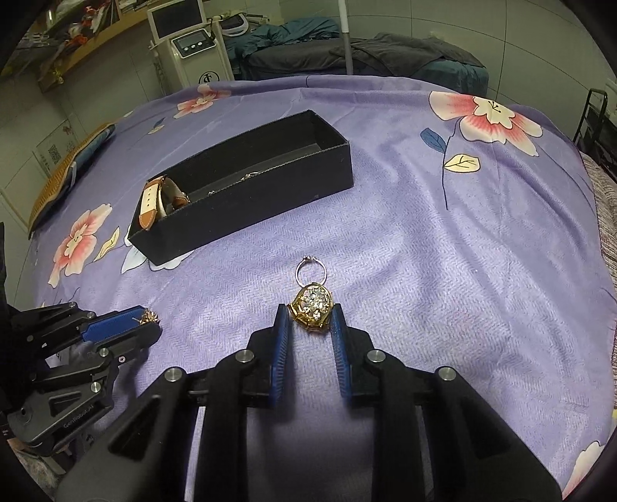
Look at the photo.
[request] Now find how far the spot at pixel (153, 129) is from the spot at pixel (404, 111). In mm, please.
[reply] 559 millimetres.
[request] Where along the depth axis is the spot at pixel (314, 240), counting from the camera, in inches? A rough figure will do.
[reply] 7 inches.
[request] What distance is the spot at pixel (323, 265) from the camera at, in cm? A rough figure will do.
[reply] 15 centimetres.
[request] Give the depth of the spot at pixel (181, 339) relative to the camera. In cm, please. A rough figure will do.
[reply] 14 centimetres.
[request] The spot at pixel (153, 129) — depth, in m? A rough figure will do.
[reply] 0.44 metres.
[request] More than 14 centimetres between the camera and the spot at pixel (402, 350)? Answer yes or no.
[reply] No.
